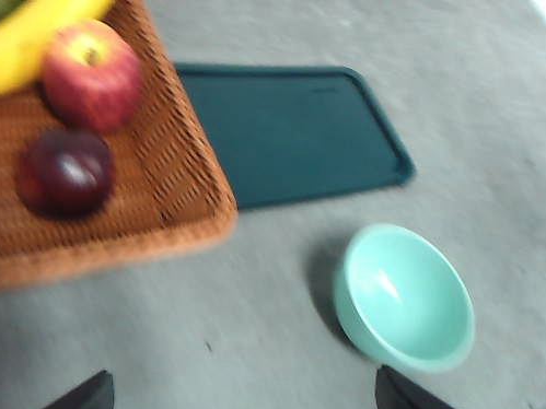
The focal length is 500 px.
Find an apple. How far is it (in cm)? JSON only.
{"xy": [93, 74], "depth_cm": 34.4}
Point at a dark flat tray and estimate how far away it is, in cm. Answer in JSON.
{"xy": [293, 131], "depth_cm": 50.8}
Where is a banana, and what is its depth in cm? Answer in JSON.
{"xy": [3, 49], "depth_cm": 34.6}
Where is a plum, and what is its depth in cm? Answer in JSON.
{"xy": [65, 171], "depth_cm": 30.6}
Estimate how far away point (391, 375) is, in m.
0.112
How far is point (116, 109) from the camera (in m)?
0.360
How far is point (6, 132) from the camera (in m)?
0.368
